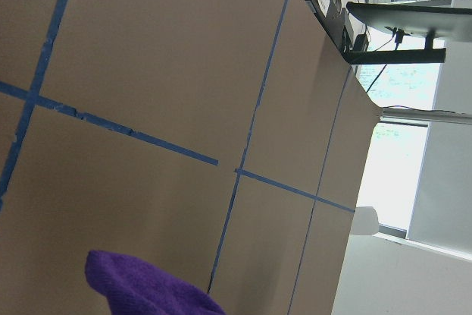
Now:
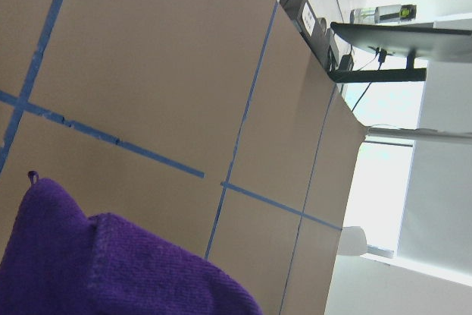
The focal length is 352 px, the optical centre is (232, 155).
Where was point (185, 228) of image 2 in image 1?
[199, 217]
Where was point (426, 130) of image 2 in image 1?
[441, 112]
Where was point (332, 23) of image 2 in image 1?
[348, 3]
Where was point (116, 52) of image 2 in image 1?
[126, 41]
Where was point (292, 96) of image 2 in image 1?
[305, 79]
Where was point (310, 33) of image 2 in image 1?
[324, 14]
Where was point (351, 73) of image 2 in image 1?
[366, 54]
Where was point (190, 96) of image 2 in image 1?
[202, 83]
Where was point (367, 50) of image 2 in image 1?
[384, 31]
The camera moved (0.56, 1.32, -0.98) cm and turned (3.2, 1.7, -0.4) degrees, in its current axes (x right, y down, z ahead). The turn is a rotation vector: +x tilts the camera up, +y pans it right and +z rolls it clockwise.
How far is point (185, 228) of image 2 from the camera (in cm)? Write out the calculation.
Match in image 1: (199, 217)
Lens distortion: small
Corrected for the turn = (199, 217) rotated by (-3.2, -1.7, 0.4) degrees = (187, 237)
Shift in y = 237 − 228 = 9 px, too small to triangulate
Estimated depth ≈ 60.5 cm
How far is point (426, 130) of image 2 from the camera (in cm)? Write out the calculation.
Match in image 1: (441, 112)
Lens distortion: small
Corrected for the turn = (441, 112) rotated by (-3.2, -1.7, 0.4) degrees = (426, 134)
Shift in y = 134 − 130 = 4 px, too small to triangulate
Estimated depth ≈ 125.8 cm
